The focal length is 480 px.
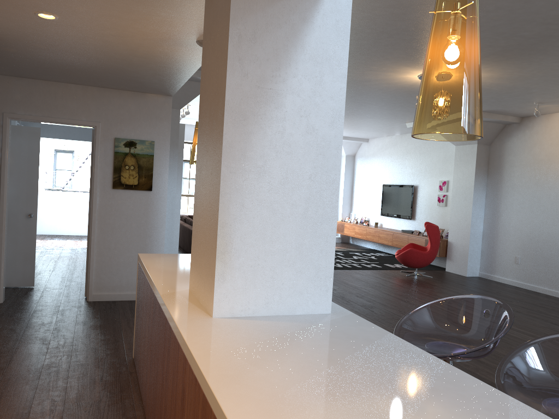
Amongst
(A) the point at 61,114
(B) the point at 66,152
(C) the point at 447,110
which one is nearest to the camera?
(C) the point at 447,110

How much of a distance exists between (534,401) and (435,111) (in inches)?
48.0

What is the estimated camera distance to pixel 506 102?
24.3ft

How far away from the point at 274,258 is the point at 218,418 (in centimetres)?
102

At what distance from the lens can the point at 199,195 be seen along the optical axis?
2599mm

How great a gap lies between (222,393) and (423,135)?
0.91 metres

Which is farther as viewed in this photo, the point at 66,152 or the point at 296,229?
the point at 66,152

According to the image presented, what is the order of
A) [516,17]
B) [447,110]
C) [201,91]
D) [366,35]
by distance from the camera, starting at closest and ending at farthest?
[447,110], [201,91], [516,17], [366,35]

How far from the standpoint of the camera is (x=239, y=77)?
2174 mm

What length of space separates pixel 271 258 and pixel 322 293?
13.1 inches

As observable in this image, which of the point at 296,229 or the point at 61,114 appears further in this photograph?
the point at 61,114

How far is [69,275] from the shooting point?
7069 mm

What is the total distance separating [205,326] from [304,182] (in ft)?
2.65

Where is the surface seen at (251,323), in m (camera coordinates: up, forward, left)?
(-0.51, 2.14, 0.12)

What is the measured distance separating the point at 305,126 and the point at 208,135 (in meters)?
0.50

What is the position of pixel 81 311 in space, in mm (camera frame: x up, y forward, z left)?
(-1105, 5256, 2149)

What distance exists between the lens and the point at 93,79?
519cm

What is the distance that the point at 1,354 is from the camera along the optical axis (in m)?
3.87

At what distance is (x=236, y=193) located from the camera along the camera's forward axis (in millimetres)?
2203

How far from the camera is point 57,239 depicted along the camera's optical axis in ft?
36.0

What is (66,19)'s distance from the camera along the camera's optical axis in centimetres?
322

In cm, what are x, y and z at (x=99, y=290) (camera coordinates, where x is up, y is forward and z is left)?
(-96, 574, 214)

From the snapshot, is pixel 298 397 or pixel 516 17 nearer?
pixel 298 397
